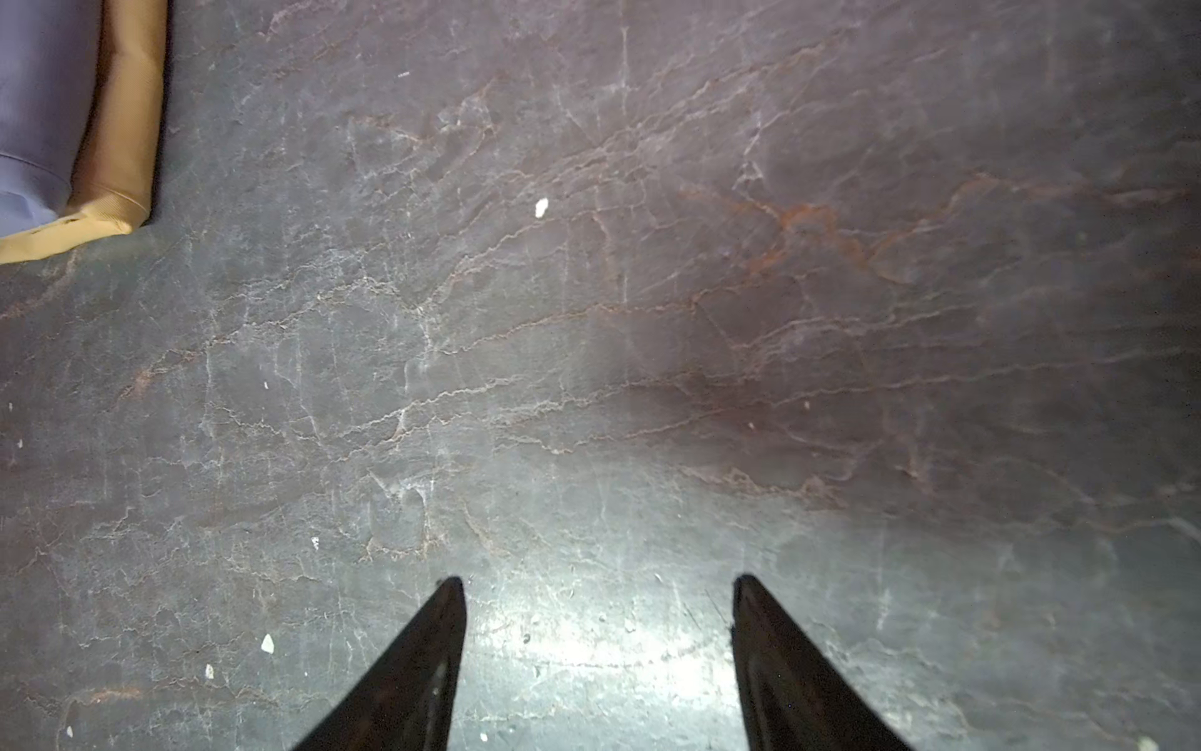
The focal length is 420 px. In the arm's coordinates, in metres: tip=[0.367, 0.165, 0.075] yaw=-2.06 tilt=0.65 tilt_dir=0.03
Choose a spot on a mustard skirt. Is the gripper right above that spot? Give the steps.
Mustard skirt: at (124, 131)
Going straight down, the gripper lands at: (650, 528)
Error right in the picture ~ -0.290 m
Error up in the picture ~ 0.187 m
Picture right, in the arm's axes = (cos(yaw), sin(yaw)) = (cos(-2.06), sin(-2.06)) = (-0.470, -0.883)
Picture up, in the arm's axes = (-sin(yaw), cos(yaw)) = (0.883, -0.470)
Move = error right * picture right + error up * picture up = -0.290 * (-0.470, -0.883) + 0.187 * (0.883, -0.470) = (0.301, 0.168) m
Target = tip + move = (0.367, 0.165) + (0.301, 0.168) = (0.668, 0.333) m
Distance to move = sqrt(0.301**2 + 0.168**2) = 0.345 m
Lined up (within 0.02 m)? 0.345 >= 0.02, so no
